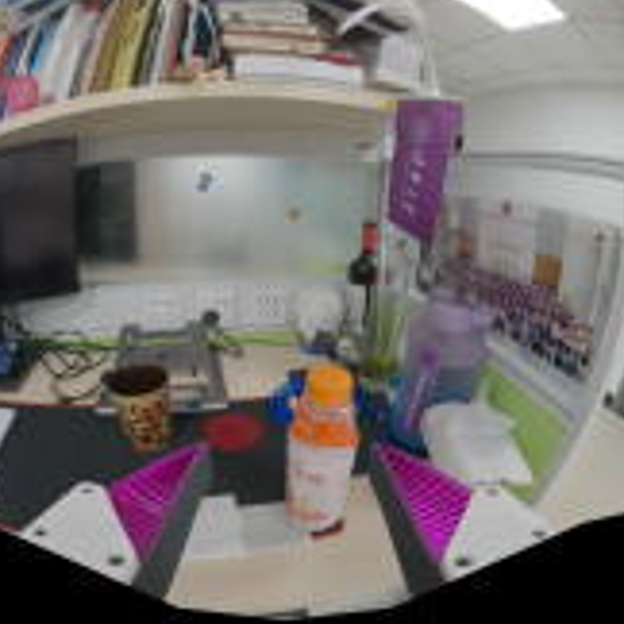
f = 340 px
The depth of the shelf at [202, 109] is 431 mm.
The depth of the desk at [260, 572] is 265 mm.
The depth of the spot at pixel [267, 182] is 669 mm.
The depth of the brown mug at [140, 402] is 362 mm.
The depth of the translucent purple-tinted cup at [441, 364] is 394 mm.
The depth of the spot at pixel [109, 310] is 639 mm.
